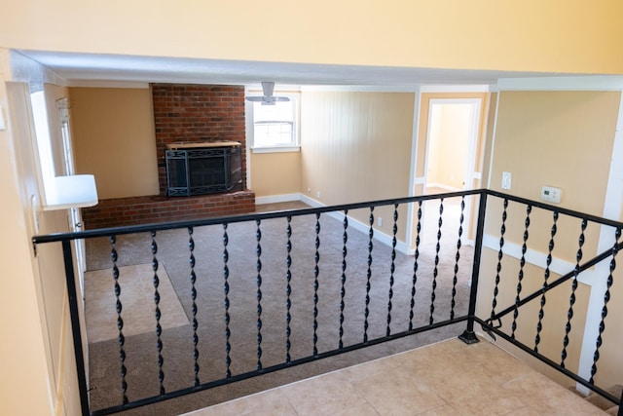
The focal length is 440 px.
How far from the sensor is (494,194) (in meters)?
2.55

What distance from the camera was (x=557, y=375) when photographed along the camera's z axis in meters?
3.27

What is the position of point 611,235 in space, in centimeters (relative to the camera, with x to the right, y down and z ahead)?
(194, 18, 282)

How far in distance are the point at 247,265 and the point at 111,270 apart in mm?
1742

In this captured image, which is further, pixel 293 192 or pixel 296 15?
pixel 293 192

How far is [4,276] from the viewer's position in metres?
1.25

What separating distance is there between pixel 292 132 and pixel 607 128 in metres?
6.76

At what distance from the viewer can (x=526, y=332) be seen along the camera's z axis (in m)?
3.48

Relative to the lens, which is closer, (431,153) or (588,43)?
(588,43)

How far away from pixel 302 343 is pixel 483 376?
1952mm

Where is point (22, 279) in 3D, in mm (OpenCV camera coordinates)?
(-838, 206, 1269)

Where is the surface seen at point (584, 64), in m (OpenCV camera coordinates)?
(1.48, -0.78, 2.37)

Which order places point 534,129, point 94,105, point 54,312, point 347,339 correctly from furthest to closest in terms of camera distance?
point 94,105 > point 347,339 > point 534,129 > point 54,312

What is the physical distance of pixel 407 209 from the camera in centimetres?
627

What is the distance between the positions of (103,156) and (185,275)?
3.09m

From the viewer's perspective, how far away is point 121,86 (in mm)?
7055

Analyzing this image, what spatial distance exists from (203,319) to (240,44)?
11.4 feet

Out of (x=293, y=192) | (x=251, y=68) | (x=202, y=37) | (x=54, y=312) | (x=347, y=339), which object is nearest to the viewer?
(x=202, y=37)

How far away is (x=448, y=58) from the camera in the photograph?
193 centimetres

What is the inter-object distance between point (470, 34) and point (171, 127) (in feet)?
21.3

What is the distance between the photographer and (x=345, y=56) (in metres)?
1.68

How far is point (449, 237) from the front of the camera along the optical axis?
6.94 metres

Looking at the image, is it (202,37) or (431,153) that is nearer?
(202,37)
